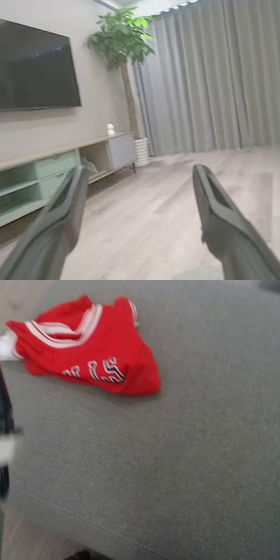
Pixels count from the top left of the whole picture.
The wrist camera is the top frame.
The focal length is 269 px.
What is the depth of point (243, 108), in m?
3.48
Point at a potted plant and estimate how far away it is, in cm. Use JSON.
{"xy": [121, 42], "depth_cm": 314.2}
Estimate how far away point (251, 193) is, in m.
1.83
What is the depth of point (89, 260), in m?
1.33
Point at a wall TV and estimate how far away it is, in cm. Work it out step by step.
Pixel: (12, 70)
Opposite edges: (8, 21), (14, 111)
Apparent span = sqrt((14 - 8)**2 + (111 - 21)**2) = 90 px
Physical span ~ 74.1 cm
Depth = focal length * physical span / apparent span = 269 * 74.1 / 90 = 221.5 cm
